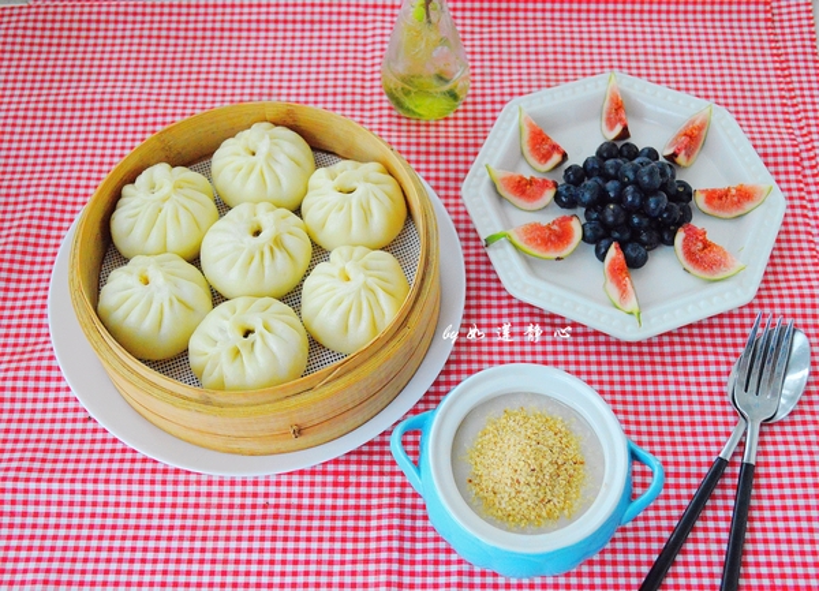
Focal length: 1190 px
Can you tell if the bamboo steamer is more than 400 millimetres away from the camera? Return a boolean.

true

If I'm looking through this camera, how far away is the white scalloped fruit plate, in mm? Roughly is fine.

Its depth is about 859 millimetres.

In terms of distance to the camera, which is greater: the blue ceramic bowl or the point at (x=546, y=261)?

The more distant is the point at (x=546, y=261).

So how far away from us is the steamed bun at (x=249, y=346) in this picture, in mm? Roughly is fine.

The depth is 750 millimetres.

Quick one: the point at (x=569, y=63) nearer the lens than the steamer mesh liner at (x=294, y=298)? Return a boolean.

false

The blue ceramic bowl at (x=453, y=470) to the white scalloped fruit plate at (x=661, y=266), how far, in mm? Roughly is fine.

I get 238 millimetres.

